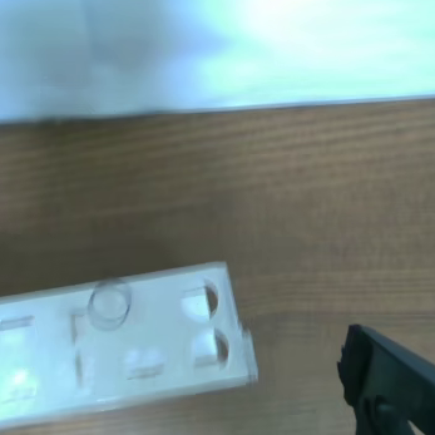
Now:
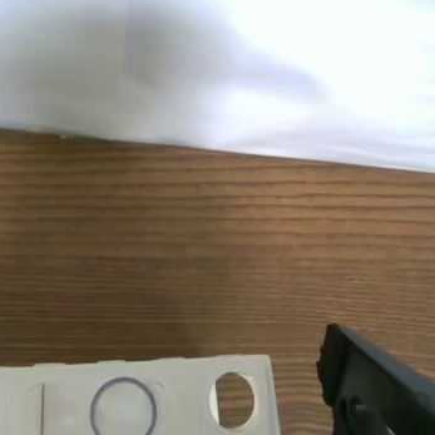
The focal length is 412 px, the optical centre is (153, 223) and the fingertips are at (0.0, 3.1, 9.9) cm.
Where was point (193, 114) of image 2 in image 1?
[165, 85]
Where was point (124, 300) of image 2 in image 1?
[130, 245]
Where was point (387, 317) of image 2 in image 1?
[355, 233]
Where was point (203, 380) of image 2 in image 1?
[177, 285]
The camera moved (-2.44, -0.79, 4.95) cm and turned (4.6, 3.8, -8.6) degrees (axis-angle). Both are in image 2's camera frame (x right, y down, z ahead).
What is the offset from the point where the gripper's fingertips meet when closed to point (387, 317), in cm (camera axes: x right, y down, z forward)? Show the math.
In image 1: (355, 233)
Lens distortion: small
Corrected for the turn = (355, 233) rotated by (-4.6, -3.8, 8.6) degrees = (318, 293)
Parallax in x = 318 − 387 = -69 px
Pixels from centre = 318 − 153 = 165 px
Depth = (focal length × move right − pixels from centre × move ahead) / parallax = (412 × (-2.44) − 165 × 4.95) / (-69) = (-1005.28 − 816.75) / (-69) = -1822.03 / (-69) = 26.4 cm
Right of the camera ≈ 15.1 cm
Down from the camera ≈ 6.1 cm
Offset = (right, down, depth) − fingertips = (15.1, 6.1, 26.4) − (0.0, 3.1, 9.9) = (15.1, 3.0, 16.5) cm
Between the fingers? no
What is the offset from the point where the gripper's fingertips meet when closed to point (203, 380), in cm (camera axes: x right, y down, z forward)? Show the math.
In image 1: (177, 285)
Lens distortion: small
Corrected for the turn = (177, 285) rotated by (-4.6, -3.8, 8.6) degrees = (138, 320)
Parallax in x = 138 − 203 = -65 px
Pixels from centre = 138 − 153 = -15 px
Depth = (focal length × move right − pixels from centre × move ahead) / parallax = (412 × (-2.44) − (-15) × 4.95) / (-65) = (-1005.28 − (-74.25)) / (-65) = -931.03 / (-65) = 14.3 cm
Right of the camera = (x − centre x) × depth / focal length = (203 − 153) × 14.3 / 412 = 1.7 cm
Down from the camera = (y − centre y) × depth / focal length = (380 − 223) × 14.3 / 412 = 5.4 cm
Offset = (right, down, depth) − fingertips = (1.7, 5.4, 14.3) − (0.0, 3.1, 9.9) = (1.7, 2.3, 4.4) cm
Between the fingers? no
